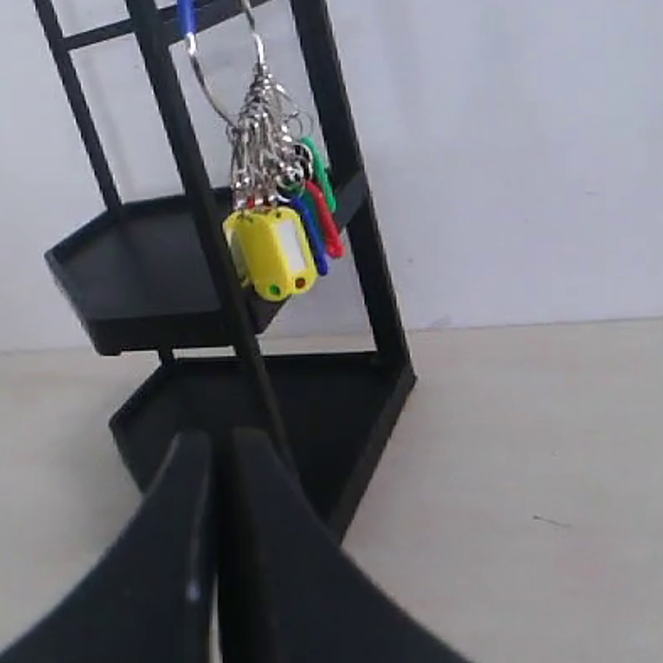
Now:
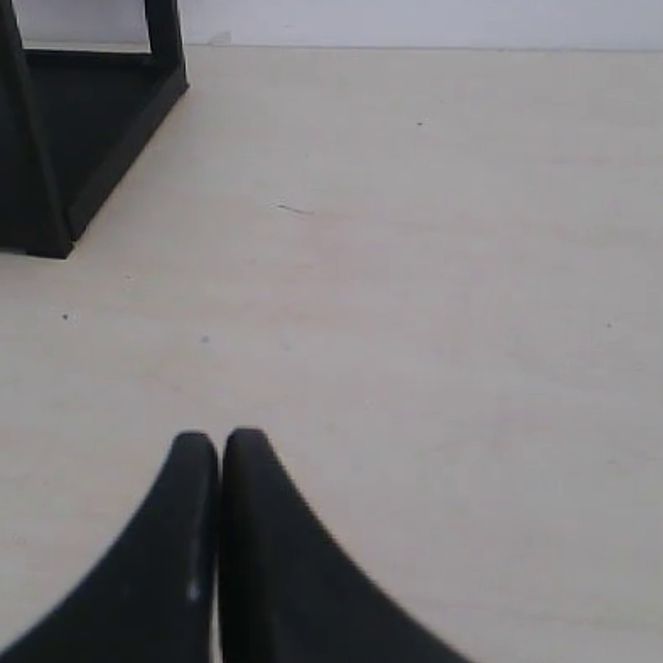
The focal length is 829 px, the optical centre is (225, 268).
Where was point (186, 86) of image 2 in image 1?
[414, 379]
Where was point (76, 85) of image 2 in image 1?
[311, 388]
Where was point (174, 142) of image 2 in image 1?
[412, 443]
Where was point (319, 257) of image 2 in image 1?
[589, 581]
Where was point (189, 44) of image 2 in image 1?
[411, 332]
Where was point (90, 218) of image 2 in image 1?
[341, 536]
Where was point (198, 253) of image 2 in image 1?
[456, 577]
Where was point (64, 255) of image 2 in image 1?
hidden
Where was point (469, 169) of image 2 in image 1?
out of view
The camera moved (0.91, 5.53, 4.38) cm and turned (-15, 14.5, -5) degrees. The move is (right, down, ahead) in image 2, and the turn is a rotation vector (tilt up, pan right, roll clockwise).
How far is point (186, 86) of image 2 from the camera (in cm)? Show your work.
Same point in image 1: (414, 379)
Lens distortion: small
Without the rotation = (414, 379) rotated by (15, -14.5, 5) degrees = (199, 166)
Disparity in y = 166 - 86 = 80 px
Pixels from centre = 166 - 268 = -102 px
Depth = (focal length * move down - pixels from centre * move ahead) / disparity = (829 * 5.53 - (-102) * 4.38) / 80 = (4584.37 - (-446.76)) / 80 = 5031.13 / 80 = 62.9 cm
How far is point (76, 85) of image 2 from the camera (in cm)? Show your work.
Same point in image 1: (311, 388)
Lens distortion: small
Without the rotation = (311, 388) rotated by (15, -14.5, 5) degrees = (98, 167)
Disparity in y = 167 - 85 = 82 px
Pixels from centre = 167 - 268 = -101 px
Depth = (focal length * move down - pixels from centre * move ahead) / disparity = (829 * 5.53 - (-101) * 4.38) / 82 = (4584.37 - (-442.38)) / 82 = 5026.75 / 82 = 61.3 cm
